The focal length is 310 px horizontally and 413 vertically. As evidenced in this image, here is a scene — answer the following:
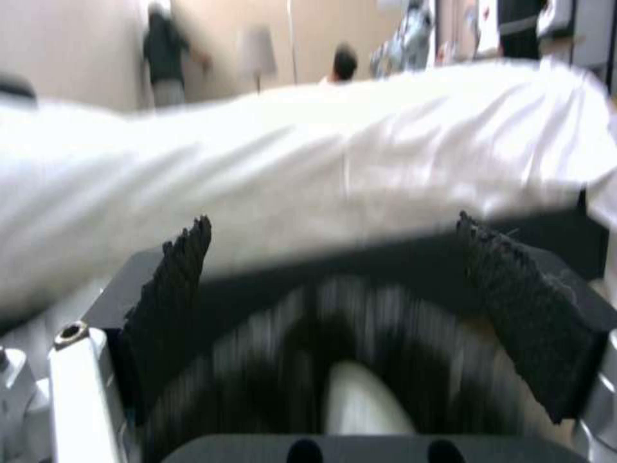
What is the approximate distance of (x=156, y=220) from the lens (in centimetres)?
40.8

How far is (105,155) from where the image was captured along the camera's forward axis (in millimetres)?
400

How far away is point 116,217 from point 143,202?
1.43 inches

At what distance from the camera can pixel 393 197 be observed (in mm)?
459

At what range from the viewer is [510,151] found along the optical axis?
18.62 inches

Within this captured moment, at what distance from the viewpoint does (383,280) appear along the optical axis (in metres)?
0.472

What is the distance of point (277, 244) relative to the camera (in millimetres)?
446

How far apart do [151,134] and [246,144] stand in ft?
0.421

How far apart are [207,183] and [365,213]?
0.730 feet

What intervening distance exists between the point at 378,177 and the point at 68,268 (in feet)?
1.395

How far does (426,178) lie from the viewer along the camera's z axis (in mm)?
464

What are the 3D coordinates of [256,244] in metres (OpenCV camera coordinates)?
(-0.075, 0.014, 0.441)

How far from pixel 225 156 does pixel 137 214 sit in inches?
4.98

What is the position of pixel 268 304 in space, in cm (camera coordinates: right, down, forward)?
(-5.8, 7.9, 44.9)

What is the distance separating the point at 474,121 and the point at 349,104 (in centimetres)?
18.8

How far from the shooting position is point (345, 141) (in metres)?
0.441

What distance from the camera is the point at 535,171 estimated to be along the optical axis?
0.477 m

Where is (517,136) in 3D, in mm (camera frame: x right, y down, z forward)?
(317, -108, 473)
